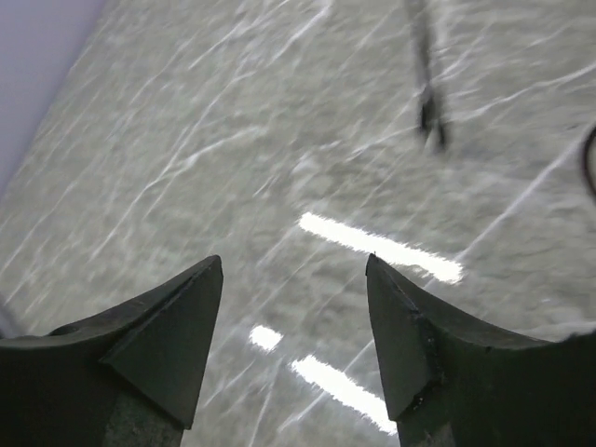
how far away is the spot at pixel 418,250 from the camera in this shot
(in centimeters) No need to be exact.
Approx. 24 centimeters

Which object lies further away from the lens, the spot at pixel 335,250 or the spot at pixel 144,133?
The spot at pixel 144,133

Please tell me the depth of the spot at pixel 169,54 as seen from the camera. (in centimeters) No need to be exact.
Approx. 46 centimeters

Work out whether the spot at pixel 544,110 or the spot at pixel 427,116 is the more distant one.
The spot at pixel 427,116

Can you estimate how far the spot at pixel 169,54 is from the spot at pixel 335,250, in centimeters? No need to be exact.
Approx. 36 centimeters

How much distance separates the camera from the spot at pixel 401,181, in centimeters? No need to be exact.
Approx. 26 centimeters

